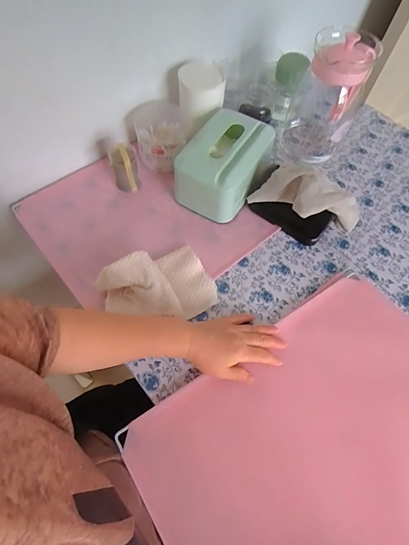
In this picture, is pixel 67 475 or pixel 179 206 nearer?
pixel 67 475

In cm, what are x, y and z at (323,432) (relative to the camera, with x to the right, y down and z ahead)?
(18.2, 24.6, 47.1)

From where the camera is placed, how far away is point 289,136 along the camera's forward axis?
26.37 inches

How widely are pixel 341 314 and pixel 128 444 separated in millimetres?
361

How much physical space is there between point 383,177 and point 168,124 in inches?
18.04

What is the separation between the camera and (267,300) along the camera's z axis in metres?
0.497

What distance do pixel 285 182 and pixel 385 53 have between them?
0.679 m

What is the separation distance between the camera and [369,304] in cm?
49.4

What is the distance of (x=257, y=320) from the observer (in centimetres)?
47.6

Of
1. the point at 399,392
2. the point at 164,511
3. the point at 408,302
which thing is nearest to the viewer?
the point at 164,511

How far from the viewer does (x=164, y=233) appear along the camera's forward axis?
1.791ft

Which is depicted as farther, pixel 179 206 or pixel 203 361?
pixel 179 206

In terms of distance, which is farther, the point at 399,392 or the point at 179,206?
the point at 179,206

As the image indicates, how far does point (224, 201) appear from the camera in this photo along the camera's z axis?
0.520m

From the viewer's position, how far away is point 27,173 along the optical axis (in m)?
0.468

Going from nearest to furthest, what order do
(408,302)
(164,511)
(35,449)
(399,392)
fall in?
(35,449) < (164,511) < (399,392) < (408,302)

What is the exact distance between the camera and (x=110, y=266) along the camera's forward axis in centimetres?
45.4

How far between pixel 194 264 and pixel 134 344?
0.621ft

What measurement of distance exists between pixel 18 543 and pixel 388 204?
2.315ft

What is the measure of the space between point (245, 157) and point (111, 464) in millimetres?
478

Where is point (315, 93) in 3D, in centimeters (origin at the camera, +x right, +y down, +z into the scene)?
(26.8, -43.4, 76.7)

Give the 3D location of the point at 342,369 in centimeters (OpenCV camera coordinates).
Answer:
(21.7, 15.4, 48.8)

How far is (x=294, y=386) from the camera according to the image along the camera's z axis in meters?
0.495
